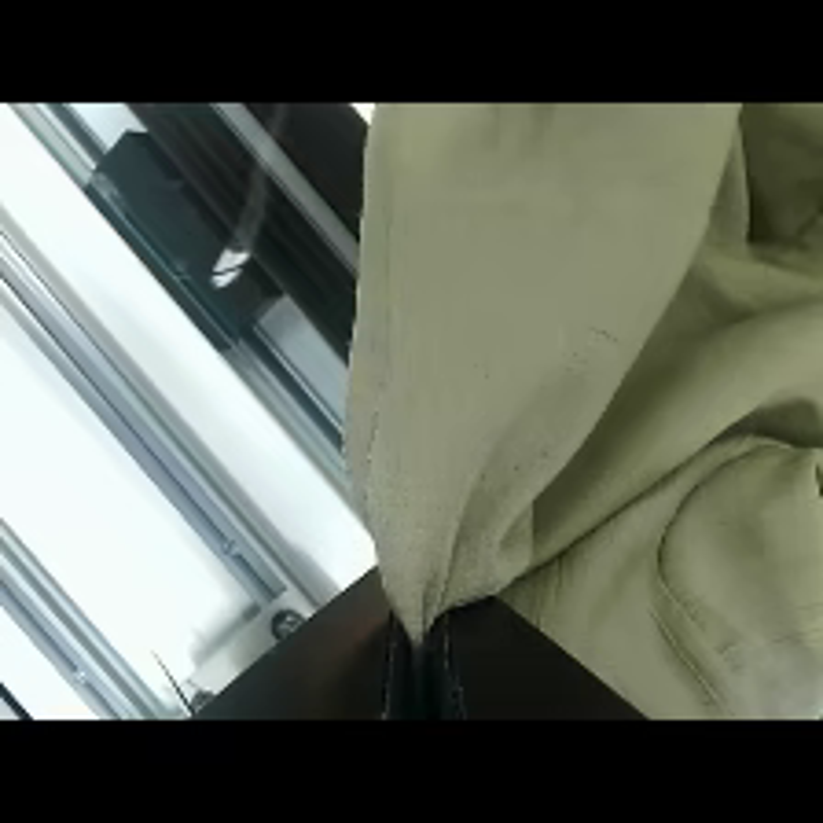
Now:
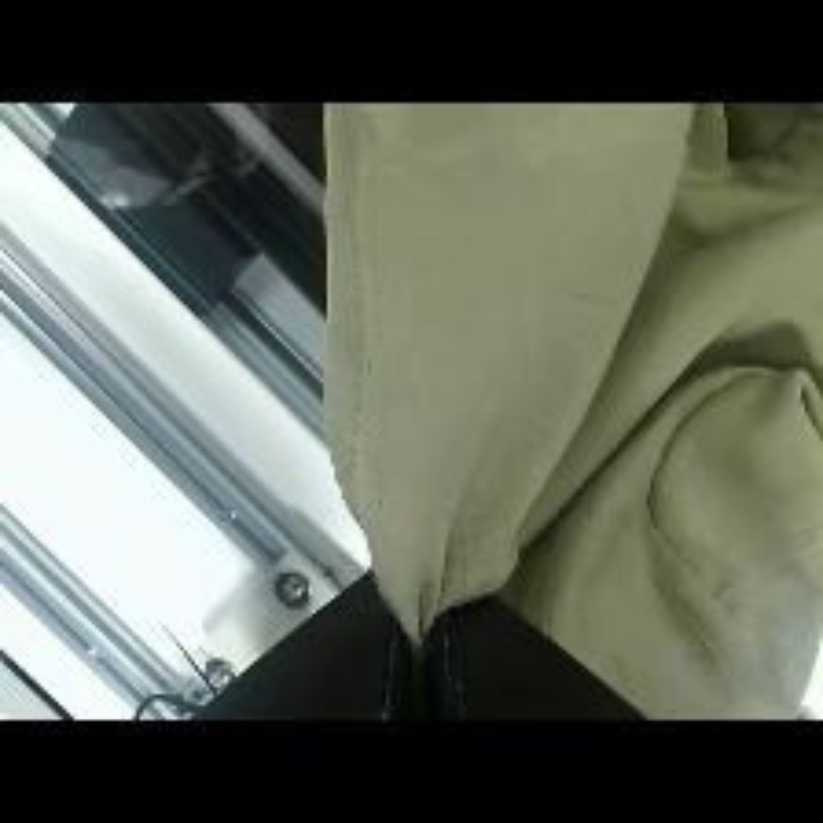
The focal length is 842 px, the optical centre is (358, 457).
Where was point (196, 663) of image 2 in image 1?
[185, 694]
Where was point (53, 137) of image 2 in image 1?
[93, 168]
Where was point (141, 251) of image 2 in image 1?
[169, 283]
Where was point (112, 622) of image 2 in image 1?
[101, 646]
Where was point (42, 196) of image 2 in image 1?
[76, 221]
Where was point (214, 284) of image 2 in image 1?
[238, 322]
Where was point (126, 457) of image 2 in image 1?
[134, 483]
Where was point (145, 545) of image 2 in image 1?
[143, 572]
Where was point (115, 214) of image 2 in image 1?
[145, 244]
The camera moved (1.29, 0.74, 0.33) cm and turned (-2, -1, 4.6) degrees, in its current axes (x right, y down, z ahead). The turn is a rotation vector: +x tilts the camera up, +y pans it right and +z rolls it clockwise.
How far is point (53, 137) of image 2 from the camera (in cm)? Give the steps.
Match in image 1: (93, 168)
Lens distortion: small
Corrected for the turn = (93, 168) rotated by (2, 1, -4.6) degrees = (82, 158)
Parallax in x = 82 − 53 = 29 px
Pixels from centre = 82 − 358 = -276 px
Depth = (focal length × move right − pixels from centre × move ahead) ÷ parallax = (842 × 1.29 − (-276) × 0.33) ÷ 29 = (1086.18 − (-91.08)) ÷ 29 = 1177.26 ÷ 29 = 40.6 cm
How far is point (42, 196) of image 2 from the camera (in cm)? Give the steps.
Match in image 1: (76, 221)
Lens distortion: small
Corrected for the turn = (76, 221) rotated by (2, 1, -4.6) degrees = (70, 214)
Parallax in x = 70 − 42 = 28 px
Pixels from centre = 70 − 358 = -288 px
Depth = (focal length × move right − pixels from centre × move ahead) ÷ parallax = (842 × 1.29 − (-288) × 0.33) ÷ 28 = (1086.18 − (-95.04)) ÷ 28 = 1181.22 ÷ 28 = 42.2 cm
